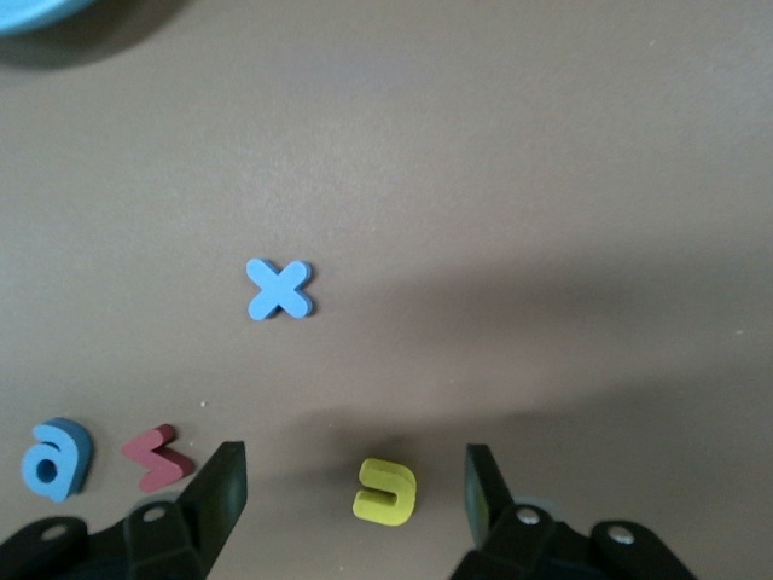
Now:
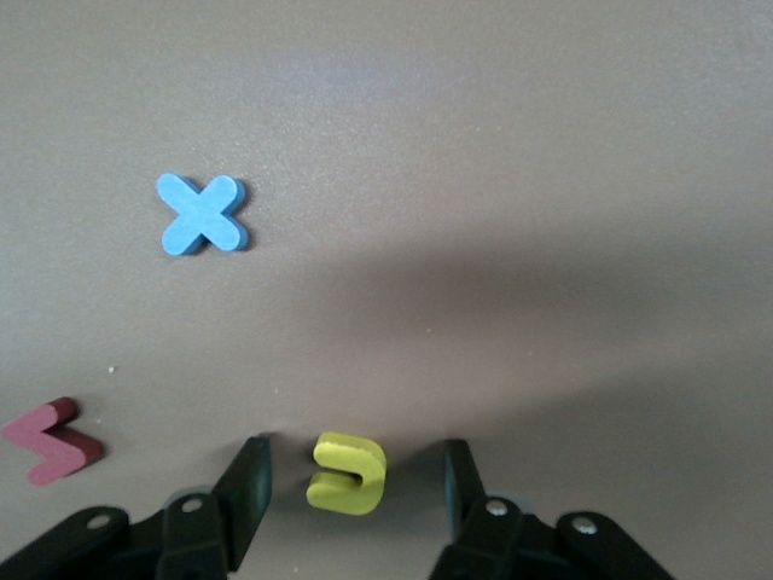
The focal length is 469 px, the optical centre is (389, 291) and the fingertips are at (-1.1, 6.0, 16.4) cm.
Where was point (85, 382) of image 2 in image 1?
[182, 413]
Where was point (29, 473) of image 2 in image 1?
[140, 482]
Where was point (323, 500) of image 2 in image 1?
[365, 513]
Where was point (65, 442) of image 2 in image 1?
[167, 459]
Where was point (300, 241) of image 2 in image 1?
[352, 308]
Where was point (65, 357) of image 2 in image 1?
[168, 393]
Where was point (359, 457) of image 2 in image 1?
[394, 480]
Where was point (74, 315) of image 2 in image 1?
[176, 363]
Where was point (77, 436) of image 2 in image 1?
[175, 455]
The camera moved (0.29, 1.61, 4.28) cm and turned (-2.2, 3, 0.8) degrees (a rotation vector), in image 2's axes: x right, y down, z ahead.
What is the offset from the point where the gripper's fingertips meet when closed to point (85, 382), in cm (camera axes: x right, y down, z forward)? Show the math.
Same point in image 1: (182, 413)
Lens distortion: small
With the camera's turn undone = (182, 413) rotated by (2.2, -3, -0.8) degrees = (156, 400)
Shift in x = 156 - 85 = 71 px
Pixels from centre = 156 - 389 = -233 px
Depth = (focal length * move right - pixels from centre * move ahead) / shift = (469 * 0.29 - (-233) * 4.28) / 71 = (136.01 - (-997.24)) / 71 = 1133.25 / 71 = 16.0 cm
Right of the camera ~ -10.6 cm
Down from the camera ~ 3.1 cm
From the fingertips = (right, down, depth) - fingertips = (-10.6, 3.1, 16.0) - (-1.1, 6.0, 16.4) = (-9.5, -2.9, -0.4) cm
Would closing now pinch that exact spot? no
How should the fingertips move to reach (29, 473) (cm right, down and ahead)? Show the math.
Same point in image 1: (140, 482)
Lens distortion: small
With the camera's turn undone = (140, 482) rotated by (2.2, -3, -0.8) degrees = (114, 470)
Shift in x = 114 - 29 = 85 px
Pixels from centre = 114 - 389 = -275 px
Depth = (focal length * move right - pixels from centre * move ahead) / shift = (469 * 0.29 - (-275) * 4.28) / 85 = (136.01 - (-1177)) / 85 = 1313.01 / 85 = 15.4 cm
Right of the camera = (x - centre x) * depth / focal length = (29 - 389) * 15.4 / 469 = -11.8 cm
Down from the camera = (y - centre y) * depth / focal length = (473 - 291) * 15.4 / 469 = 6.0 cm
From the fingertips = (right, down, depth) - fingertips = (-11.8, 6.0, 15.4) - (-1.1, 6.0, 16.4) = (-10.7, 0.0, -1.0) cm
Would closing now pinch that exact spot? no
